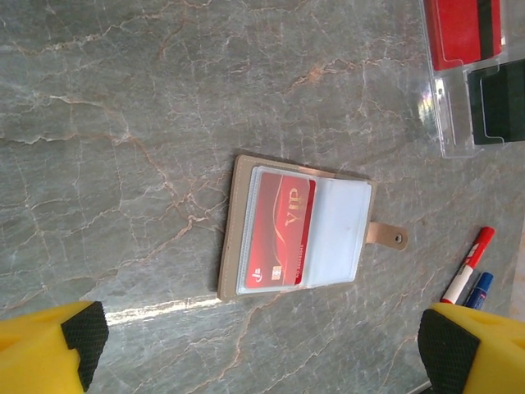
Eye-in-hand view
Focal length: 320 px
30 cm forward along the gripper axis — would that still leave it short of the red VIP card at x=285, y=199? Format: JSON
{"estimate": false}
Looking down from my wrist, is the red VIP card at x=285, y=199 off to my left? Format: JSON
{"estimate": false}
